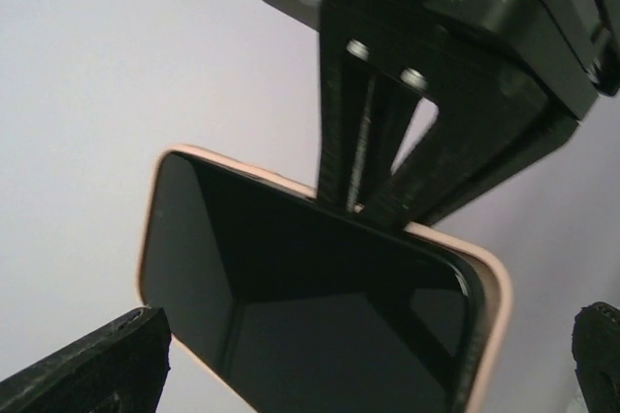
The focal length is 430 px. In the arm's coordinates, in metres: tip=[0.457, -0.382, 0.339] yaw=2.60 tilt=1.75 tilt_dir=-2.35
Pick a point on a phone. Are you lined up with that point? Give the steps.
Phone: at (340, 316)
Where the gripper would land if lowered straight down: (469, 402)
Gap right in the picture ≈ -0.013 m
Gap up in the picture ≈ 0.027 m
Picture right, in the arm's axes = (cos(yaw), sin(yaw)) = (cos(2.60), sin(2.60)) = (-0.857, 0.516)
Picture up, in the arm's axes = (-sin(yaw), cos(yaw)) = (-0.516, -0.857)
Move = gap right × picture right + gap up × picture up = -0.013 × (-0.857, 0.516) + 0.027 × (-0.516, -0.857) = (-0.003, -0.030) m
Goal = tip + move = (0.457, -0.382) + (-0.003, -0.030) = (0.454, -0.412) m
Distance to move = √((-0.003)² + (-0.030)²) = 0.030 m
Lined up (within 0.02 m)? 0.030 ≥ 0.02, so no
